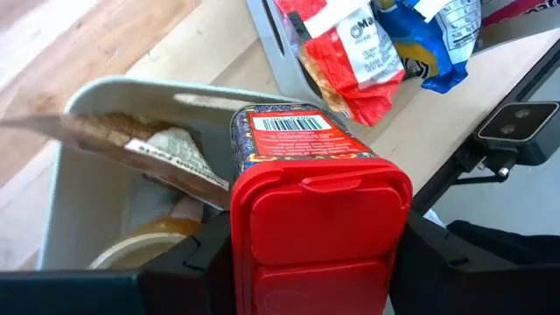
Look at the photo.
Is point (519,163) at less than 38 cm from the camera?
yes

Estimate, in the real 3D scene, the distance from point (247,83) to point (308,233).
15.9 cm

Which is further off, point (308,233) or point (228,28)?
point (228,28)

